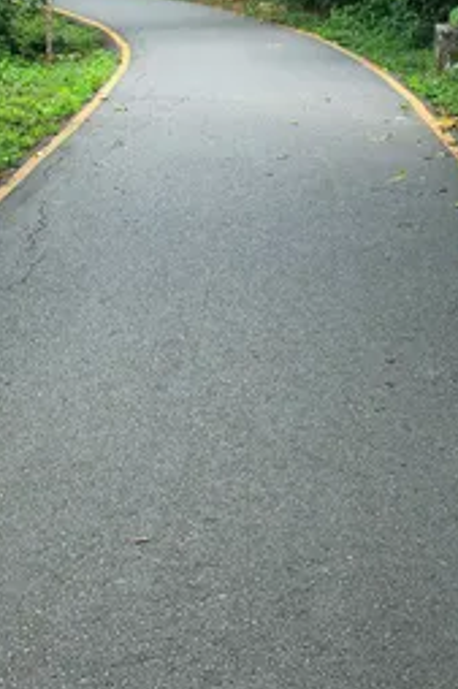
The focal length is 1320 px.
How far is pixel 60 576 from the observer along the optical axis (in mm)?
4477

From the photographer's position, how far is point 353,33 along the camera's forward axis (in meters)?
25.7

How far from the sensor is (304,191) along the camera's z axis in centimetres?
1067

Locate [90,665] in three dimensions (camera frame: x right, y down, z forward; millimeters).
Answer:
(-409, 948, 3966)

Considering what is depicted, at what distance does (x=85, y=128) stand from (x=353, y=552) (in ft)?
33.3

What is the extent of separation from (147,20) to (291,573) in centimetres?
2739

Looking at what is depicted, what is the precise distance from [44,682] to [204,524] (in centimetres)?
109

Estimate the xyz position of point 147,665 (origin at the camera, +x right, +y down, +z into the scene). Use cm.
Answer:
(-24, 95, 396)

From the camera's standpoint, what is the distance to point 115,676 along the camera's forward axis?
3.91 m

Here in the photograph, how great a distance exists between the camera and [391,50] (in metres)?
22.5

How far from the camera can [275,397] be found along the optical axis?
6.07 m

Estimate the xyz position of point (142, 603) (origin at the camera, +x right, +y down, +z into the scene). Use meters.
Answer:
(-0.28, 0.83, 4.30)

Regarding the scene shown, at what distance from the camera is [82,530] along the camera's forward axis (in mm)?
4804

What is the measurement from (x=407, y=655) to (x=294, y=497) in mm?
1134

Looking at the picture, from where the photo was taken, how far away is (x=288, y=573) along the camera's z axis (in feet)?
14.7

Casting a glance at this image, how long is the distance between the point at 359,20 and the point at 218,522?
23231 millimetres

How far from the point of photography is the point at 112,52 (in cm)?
2326
